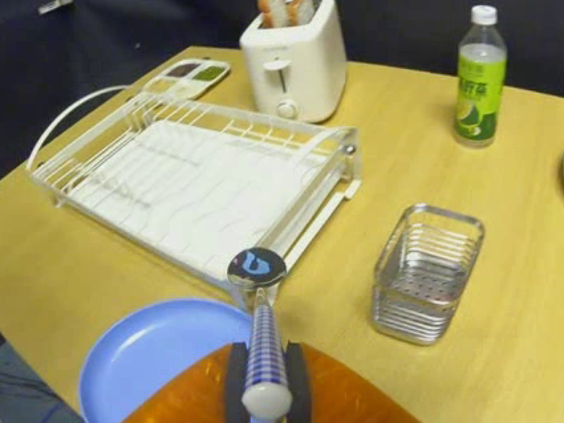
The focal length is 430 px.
measured distance the dish rack seen at (194, 179) to the spot at (1, 397) (metres) ... 1.098
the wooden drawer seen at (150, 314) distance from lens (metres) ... Not in the image.
can see the blue plate ... Yes.
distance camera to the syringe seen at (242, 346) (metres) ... Can't see any syringe.
